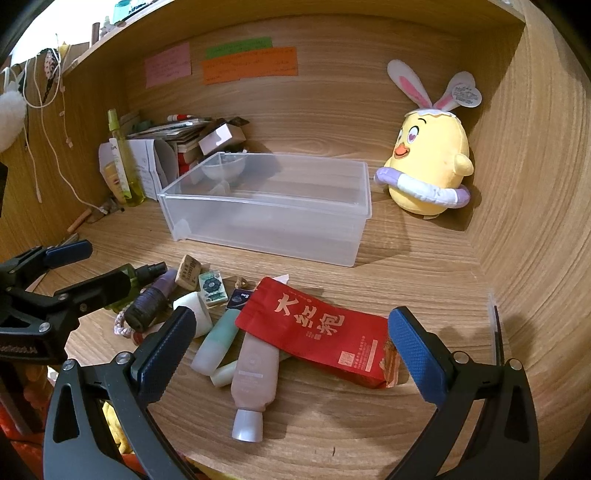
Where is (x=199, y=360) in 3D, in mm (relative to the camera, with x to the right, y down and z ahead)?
(-74, 92, 156)

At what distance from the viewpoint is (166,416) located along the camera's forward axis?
12.6 cm

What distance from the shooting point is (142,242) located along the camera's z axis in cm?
30.5

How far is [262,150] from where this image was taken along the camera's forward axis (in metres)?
0.461

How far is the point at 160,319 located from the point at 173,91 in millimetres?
504

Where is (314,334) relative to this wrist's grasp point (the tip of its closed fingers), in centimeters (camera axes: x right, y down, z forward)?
(1.7, 3.3, 3.8)

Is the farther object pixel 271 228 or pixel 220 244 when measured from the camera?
pixel 220 244

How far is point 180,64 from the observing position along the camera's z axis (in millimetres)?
349

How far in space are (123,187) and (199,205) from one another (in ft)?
0.923

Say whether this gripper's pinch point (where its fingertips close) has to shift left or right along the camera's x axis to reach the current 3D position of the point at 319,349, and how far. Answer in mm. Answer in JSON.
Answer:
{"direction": "right", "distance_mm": 20}

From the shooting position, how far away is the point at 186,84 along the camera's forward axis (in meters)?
0.382

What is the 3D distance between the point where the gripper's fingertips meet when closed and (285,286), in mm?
65

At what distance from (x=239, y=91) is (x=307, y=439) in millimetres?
542

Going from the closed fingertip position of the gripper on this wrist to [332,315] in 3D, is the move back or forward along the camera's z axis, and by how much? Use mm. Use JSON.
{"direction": "forward", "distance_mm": 52}

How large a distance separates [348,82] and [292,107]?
0.400ft

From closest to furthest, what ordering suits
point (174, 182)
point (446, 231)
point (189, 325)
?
point (189, 325) → point (174, 182) → point (446, 231)

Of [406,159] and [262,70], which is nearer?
[406,159]

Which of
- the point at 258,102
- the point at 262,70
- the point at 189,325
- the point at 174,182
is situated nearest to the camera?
the point at 189,325

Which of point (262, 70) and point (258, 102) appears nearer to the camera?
point (262, 70)

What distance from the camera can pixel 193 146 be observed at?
1.296 feet

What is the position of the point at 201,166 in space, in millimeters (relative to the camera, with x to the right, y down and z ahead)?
(-143, -126, 329)

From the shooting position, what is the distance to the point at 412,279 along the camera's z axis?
0.237 metres

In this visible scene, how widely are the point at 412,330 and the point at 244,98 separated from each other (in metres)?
0.483

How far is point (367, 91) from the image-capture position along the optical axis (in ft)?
1.102

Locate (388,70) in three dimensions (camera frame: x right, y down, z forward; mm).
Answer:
(174, -314, 293)

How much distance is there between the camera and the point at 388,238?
0.296 meters

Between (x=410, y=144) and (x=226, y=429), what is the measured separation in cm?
39.2
